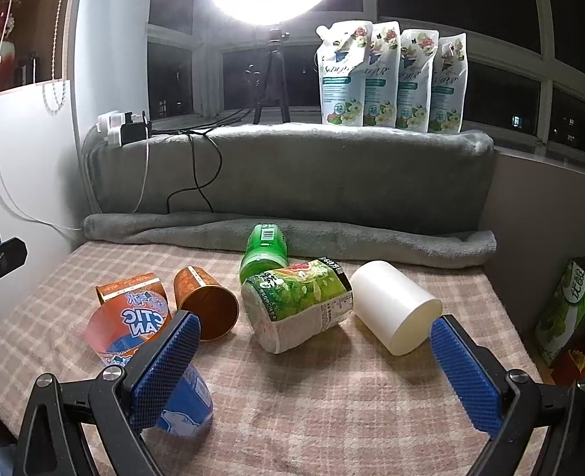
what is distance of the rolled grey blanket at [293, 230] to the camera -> It's 44.6 centimetres away.
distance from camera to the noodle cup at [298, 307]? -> Approximately 25.4 centimetres.
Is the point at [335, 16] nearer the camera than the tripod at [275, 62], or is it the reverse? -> the tripod at [275, 62]
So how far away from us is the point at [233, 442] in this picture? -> Approximately 18.9 centimetres.
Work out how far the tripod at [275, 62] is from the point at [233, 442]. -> My estimate is 57.5 centimetres.
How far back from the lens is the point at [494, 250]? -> I'd say 35.2 centimetres.
